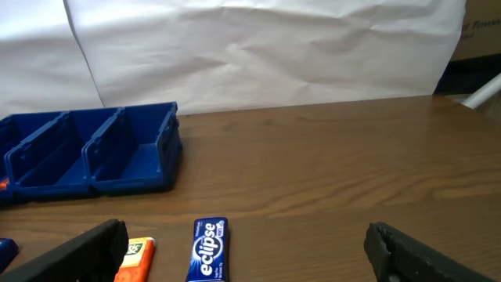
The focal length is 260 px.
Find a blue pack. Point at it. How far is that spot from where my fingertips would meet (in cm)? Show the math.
Where the fingertips would meet: at (249, 222), depth ≈ 9.9 cm
Blue pack: at (211, 240), depth ≈ 26.1 cm
Ahead = object depth − fingertip depth = 26.1 − 9.9 = 16.2 cm
Right of the fingertips ≈ -3.8 cm
Down from the fingertips ≈ 6.8 cm
Distance = √(ahead² + right² + down²) = √(16.2² + (-3.8)² + 6.8²) = 18.0 cm
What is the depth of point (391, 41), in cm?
56.9
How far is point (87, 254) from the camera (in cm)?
7.4
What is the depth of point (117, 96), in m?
0.574
